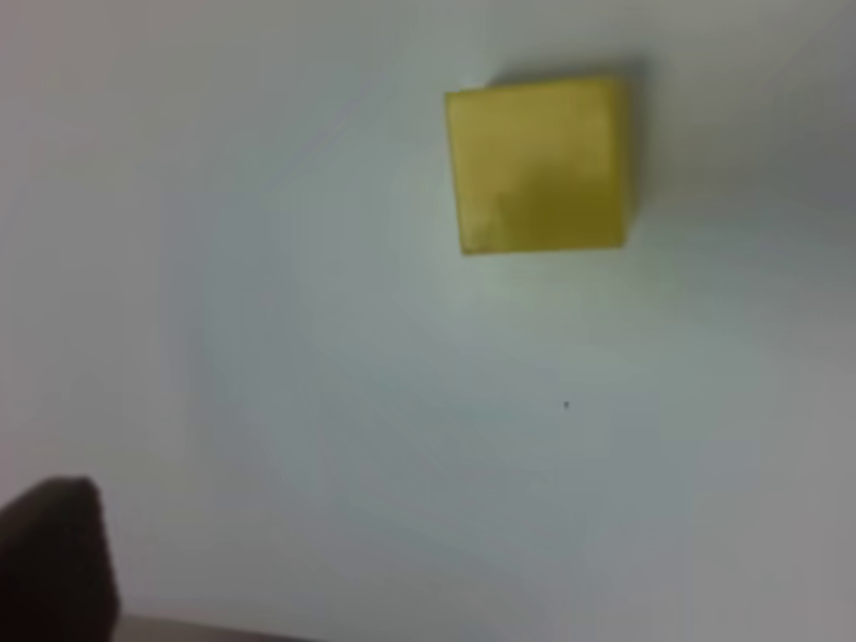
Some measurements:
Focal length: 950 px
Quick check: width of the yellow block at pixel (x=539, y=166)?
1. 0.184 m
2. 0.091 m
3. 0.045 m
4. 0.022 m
3

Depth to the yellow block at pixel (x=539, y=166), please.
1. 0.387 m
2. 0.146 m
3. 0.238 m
3

